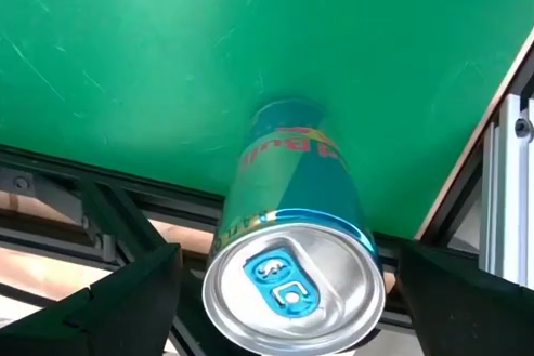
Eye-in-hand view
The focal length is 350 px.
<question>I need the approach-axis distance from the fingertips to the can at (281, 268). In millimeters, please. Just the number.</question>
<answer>13</answer>
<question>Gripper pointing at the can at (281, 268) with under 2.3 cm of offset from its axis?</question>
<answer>Yes.</answer>
